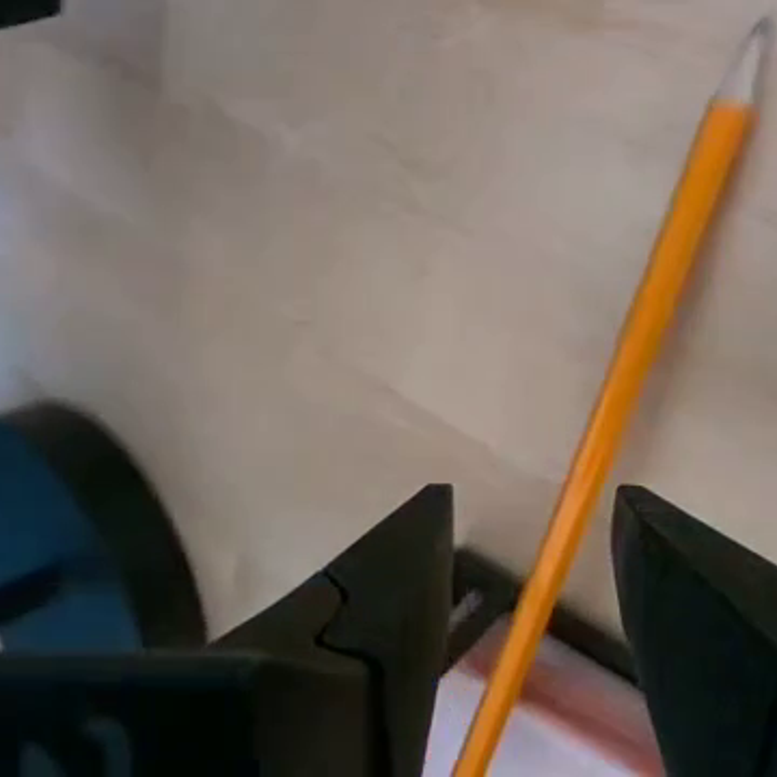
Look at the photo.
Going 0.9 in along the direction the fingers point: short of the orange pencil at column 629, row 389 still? yes
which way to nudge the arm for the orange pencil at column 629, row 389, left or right Easy: right.
